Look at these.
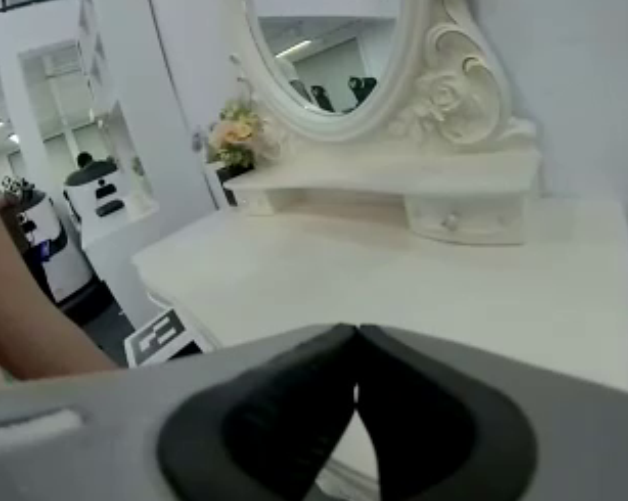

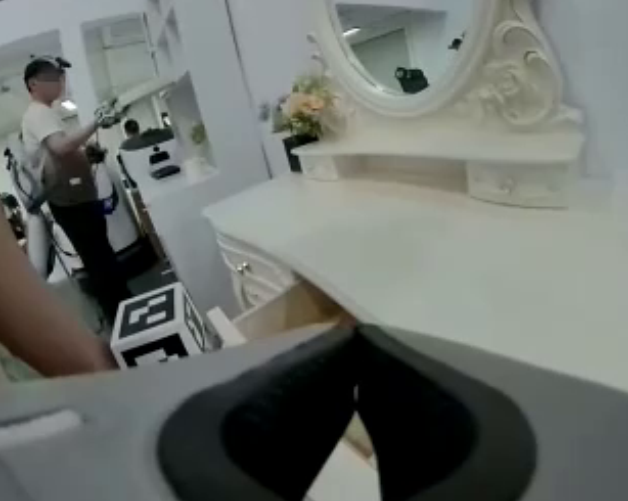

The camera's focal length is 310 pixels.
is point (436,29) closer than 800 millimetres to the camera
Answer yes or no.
yes
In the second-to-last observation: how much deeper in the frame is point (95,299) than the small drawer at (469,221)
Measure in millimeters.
2153 millimetres
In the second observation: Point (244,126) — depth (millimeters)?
1466 millimetres
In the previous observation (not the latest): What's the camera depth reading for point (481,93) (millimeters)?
375 millimetres
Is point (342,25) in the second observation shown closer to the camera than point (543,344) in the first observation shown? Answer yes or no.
no
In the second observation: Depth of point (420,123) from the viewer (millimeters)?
645 millimetres
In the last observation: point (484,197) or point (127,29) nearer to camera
point (484,197)
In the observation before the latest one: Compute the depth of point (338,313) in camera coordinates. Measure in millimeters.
392 millimetres
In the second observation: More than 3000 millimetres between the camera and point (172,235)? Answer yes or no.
no
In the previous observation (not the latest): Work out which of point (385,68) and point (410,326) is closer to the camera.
point (410,326)
